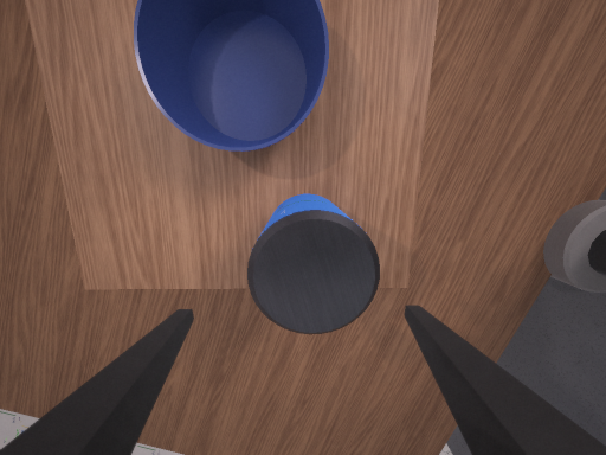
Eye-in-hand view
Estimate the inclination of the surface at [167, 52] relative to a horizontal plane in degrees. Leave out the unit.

76

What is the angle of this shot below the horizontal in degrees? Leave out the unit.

77

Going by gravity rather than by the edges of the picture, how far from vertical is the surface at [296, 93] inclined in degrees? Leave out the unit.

90

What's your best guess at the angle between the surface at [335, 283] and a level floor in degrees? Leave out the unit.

0

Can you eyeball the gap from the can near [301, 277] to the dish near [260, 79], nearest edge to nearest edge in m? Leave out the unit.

0.043

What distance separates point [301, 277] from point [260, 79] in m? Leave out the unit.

0.173

